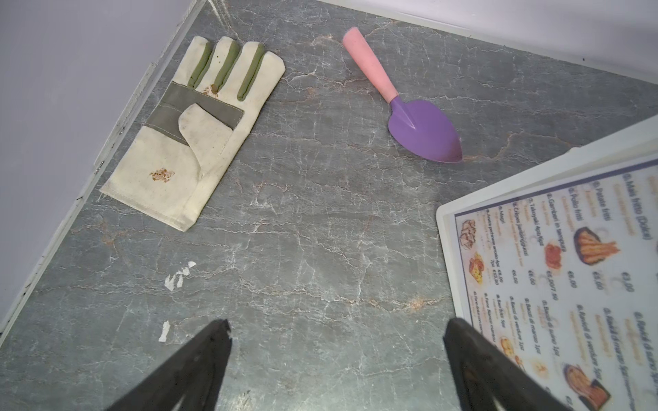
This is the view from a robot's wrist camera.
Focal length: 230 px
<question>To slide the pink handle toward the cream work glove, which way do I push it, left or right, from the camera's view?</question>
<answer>left</answer>
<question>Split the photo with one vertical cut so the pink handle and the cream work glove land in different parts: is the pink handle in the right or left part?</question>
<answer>right</answer>
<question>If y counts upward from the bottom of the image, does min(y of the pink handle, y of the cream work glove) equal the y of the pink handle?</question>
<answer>no</answer>
